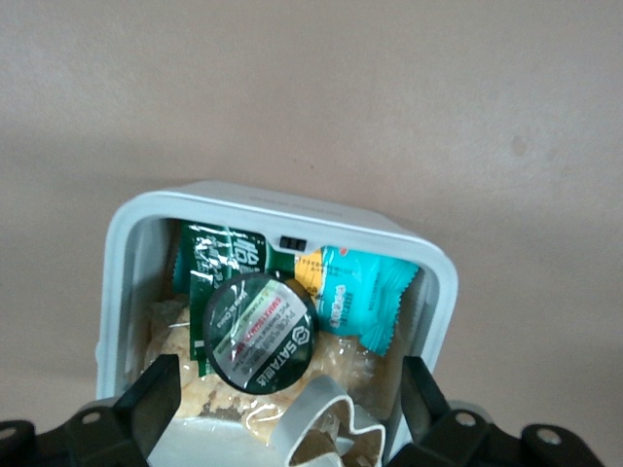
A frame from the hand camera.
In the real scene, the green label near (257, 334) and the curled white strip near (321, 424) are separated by 0.058 m, point to point.
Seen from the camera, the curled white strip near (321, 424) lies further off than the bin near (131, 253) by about 0.027 m.
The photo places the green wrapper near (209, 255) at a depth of 0.174 m.
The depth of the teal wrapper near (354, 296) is 0.171 m.
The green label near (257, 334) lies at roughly 0.166 m from the camera.
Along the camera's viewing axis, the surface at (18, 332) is 0.286 m out.
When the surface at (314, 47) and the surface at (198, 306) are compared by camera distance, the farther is the surface at (314, 47).
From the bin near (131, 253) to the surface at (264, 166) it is 0.130 m.
